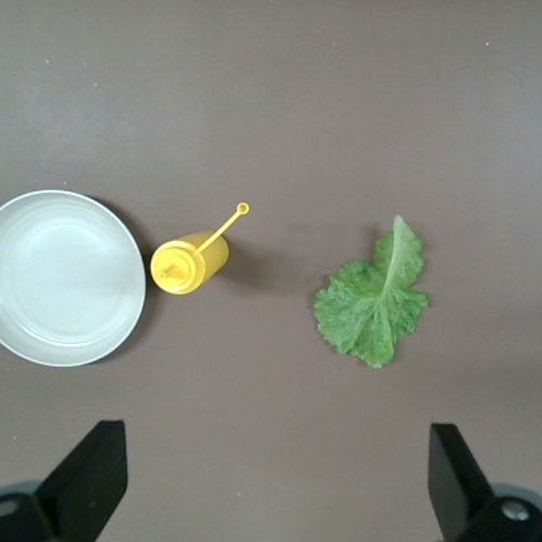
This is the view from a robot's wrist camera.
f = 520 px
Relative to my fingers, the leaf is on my right.
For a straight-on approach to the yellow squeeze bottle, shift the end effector 9.6 centimetres left and 1.6 centimetres up.
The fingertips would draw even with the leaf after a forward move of 40.6 centimetres.
